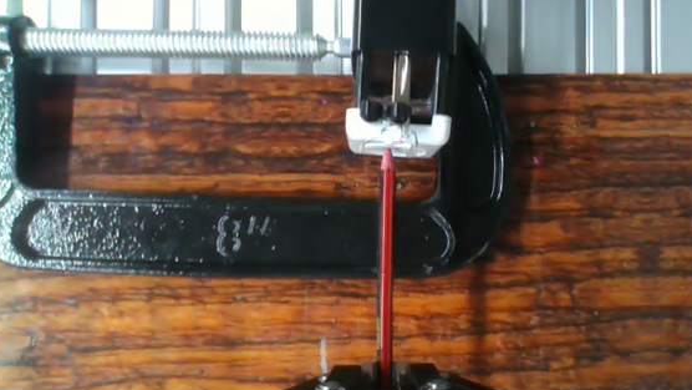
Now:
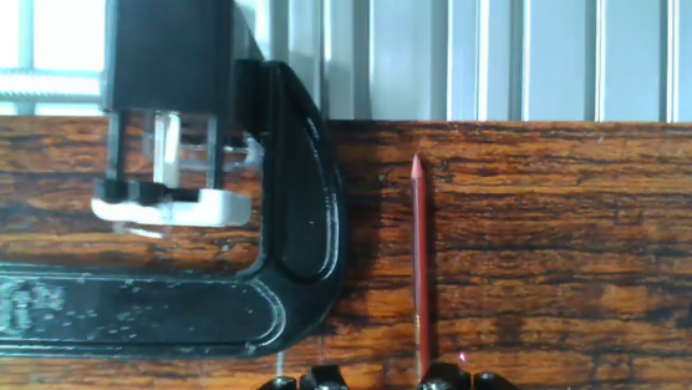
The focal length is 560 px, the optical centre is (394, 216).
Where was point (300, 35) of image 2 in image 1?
[464, 3]
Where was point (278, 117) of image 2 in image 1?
[455, 68]
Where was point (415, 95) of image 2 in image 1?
[560, 52]
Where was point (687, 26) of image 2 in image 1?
out of view
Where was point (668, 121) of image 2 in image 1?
out of view
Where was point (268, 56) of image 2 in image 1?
hidden
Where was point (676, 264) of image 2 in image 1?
out of view
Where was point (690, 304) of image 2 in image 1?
out of view
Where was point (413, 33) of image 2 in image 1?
out of view
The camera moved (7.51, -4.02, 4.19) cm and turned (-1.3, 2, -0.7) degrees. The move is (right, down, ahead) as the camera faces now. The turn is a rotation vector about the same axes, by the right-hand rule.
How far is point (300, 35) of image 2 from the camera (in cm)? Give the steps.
Match in image 1: (464, 3)
Lens distortion: small
Without the rotation = (464, 3) rotated by (1.3, -2, 0.7) degrees = (447, -10)
Shift in x = 447 − 300 = 147 px
Pixels from centre = 447 − 394 = 53 px
Depth = (focal length × move right − pixels from centre × move ahead) / shift = (560 × 7.51 − 53 × 4.19) / 147 = (4205.6 − 222.07) / 147 = 3983.53 / 147 = 27.1 cm
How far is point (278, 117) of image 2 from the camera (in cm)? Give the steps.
Match in image 1: (455, 68)
Lens distortion: small
Without the rotation = (455, 68) rotated by (1.3, -2, 0.7) degrees = (437, 55)
Shift in x = 437 − 278 = 159 px
Pixels from centre = 437 − 394 = 43 px
Depth = (focal length × move right − pixels from centre × move ahead) / shift = (560 × 7.51 − 43 × 4.19) / 159 = (4205.6 − 180.17) / 159 = 4025.43 / 159 = 25.3 cm
